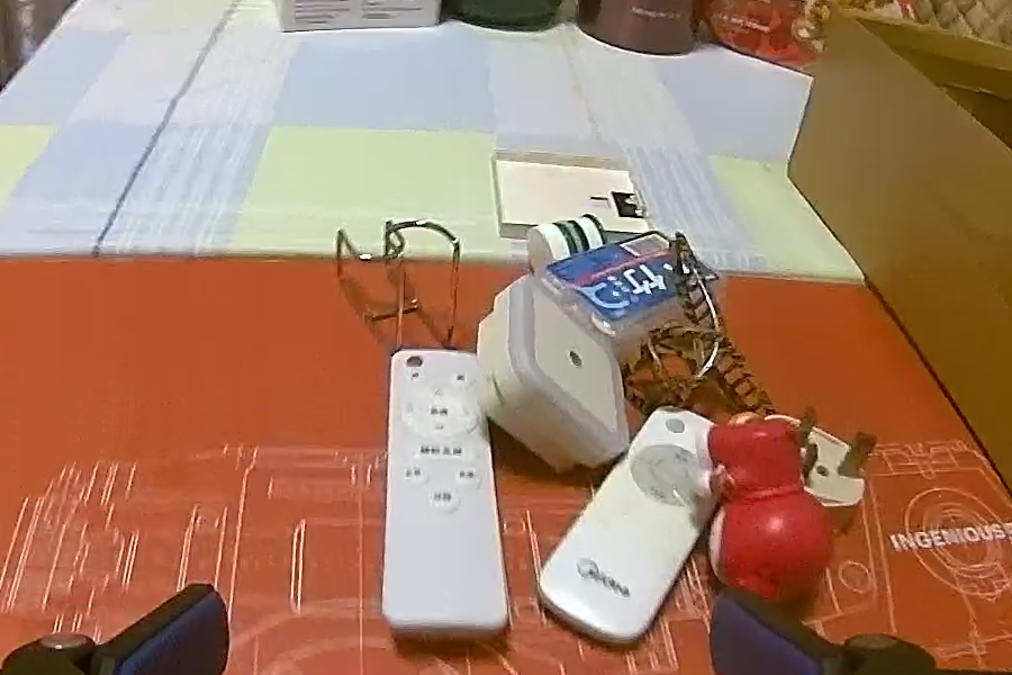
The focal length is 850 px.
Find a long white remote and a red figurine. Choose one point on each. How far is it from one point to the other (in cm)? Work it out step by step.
Long white remote: pixel (441, 495), depth ≈ 29.3 cm
Red figurine: pixel (765, 518), depth ≈ 27.2 cm
Difference in the image plane ≈ 11.0 cm
Depth difference = 29.3 - 27.2 = 2.1 cm
Straight-line distance = sqrt(difference in the image plane^2 + depth difference^2) = sqrt(11.0^2 + 2.1^2) = 11.2 cm
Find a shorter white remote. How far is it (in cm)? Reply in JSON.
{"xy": [624, 540], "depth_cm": 29.3}
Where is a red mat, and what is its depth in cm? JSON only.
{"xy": [45, 411], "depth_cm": 32.5}
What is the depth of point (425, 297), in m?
0.40
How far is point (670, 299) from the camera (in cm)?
37.7
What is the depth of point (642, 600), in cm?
27.5
